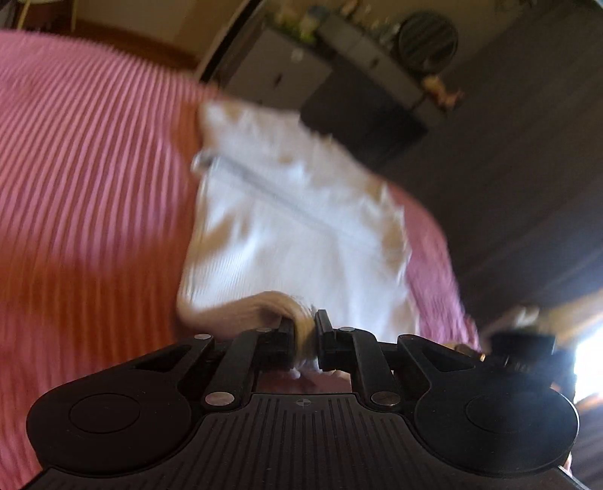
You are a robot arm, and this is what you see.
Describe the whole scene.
A black two-fingered gripper reaches over a pink ribbed bedspread and holds the near end of a white piece of clothing. The garment lies spread out on the cover. Behind it are grey furniture with small items on top and a dark surface, all slightly blurred.
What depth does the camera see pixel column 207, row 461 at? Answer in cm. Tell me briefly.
It's roughly 4.1 cm from the lens.
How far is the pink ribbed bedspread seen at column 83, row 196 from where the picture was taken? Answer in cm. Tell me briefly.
I'd say 20.4 cm.
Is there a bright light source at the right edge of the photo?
Yes, there is a bright area at the right edge.
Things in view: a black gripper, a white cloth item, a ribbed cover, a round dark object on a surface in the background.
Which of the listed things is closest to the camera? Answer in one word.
Gripper
